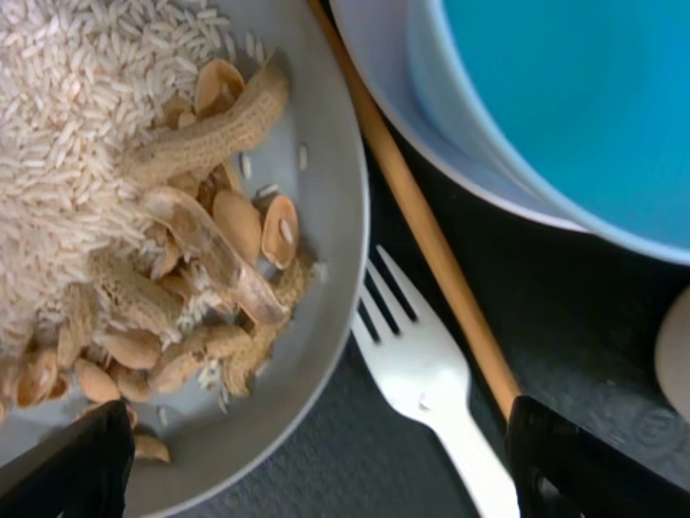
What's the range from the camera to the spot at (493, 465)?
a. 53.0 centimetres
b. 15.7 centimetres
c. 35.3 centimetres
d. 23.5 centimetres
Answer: b
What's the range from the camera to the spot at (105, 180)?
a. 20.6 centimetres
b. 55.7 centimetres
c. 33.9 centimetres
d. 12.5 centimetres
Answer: d
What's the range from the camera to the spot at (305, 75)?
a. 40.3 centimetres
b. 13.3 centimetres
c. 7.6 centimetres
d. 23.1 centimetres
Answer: b
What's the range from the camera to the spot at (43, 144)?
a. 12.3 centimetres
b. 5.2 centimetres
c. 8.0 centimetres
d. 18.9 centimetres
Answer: a
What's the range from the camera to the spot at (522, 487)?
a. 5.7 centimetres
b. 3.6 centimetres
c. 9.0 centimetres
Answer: c
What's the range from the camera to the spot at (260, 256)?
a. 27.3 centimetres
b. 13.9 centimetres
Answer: b
